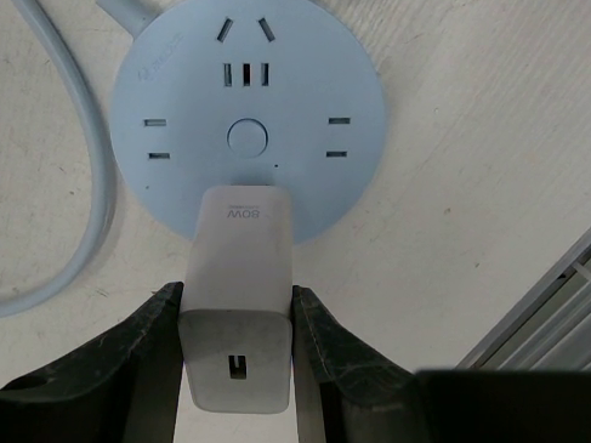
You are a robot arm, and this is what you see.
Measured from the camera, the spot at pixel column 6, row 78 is 0.18 metres away.
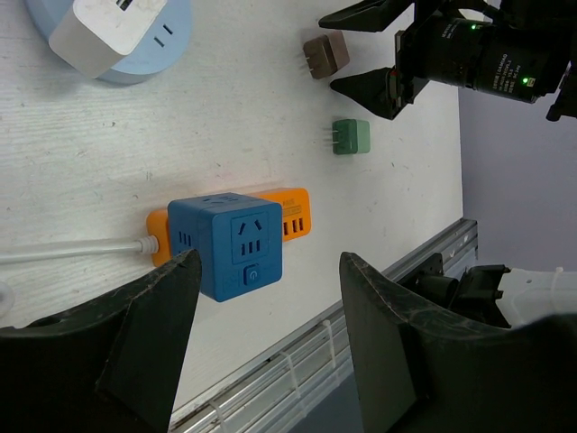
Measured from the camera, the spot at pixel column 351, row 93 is 0.41 metres away.
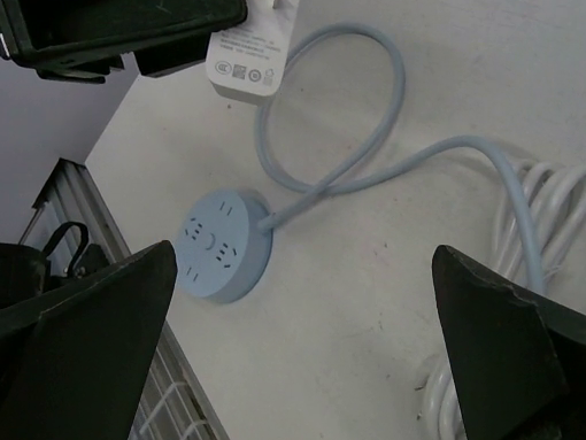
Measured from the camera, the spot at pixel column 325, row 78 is 0.42 metres away.
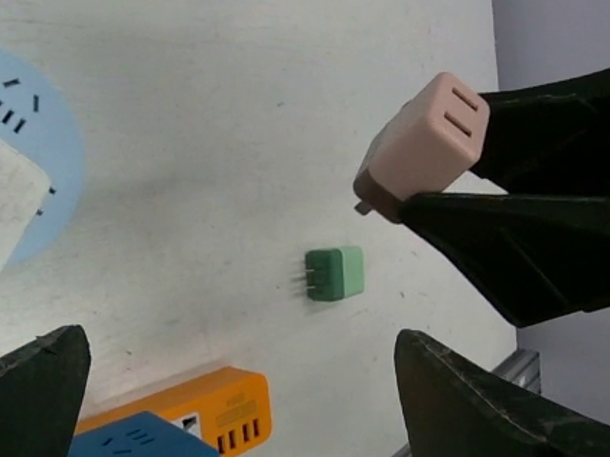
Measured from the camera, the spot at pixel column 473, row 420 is 0.09 metres away.
